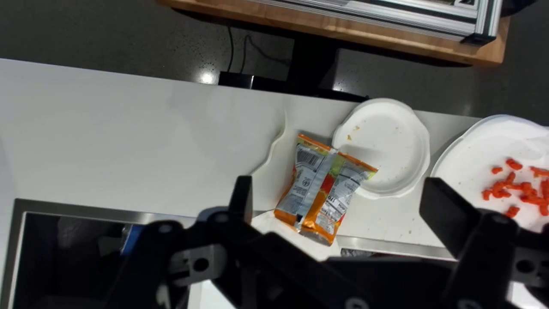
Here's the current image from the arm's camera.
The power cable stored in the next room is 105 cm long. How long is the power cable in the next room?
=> The power cable in the next room is 105 cm long.
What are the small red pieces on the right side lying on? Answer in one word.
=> Plate
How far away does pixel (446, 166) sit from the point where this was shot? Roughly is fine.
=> 47 centimetres
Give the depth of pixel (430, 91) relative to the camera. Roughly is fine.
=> 135 centimetres
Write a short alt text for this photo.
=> A robot gripper hovers over a white work surface holding a shiny snack packet and round white dishes, one with red bits on it.
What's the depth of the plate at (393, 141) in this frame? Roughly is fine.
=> 48 centimetres
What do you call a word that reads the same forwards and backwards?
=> A palindrome
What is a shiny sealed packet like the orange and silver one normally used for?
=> It is normally used to hold a snack and keep it fresh.
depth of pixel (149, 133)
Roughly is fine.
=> 47 centimetres
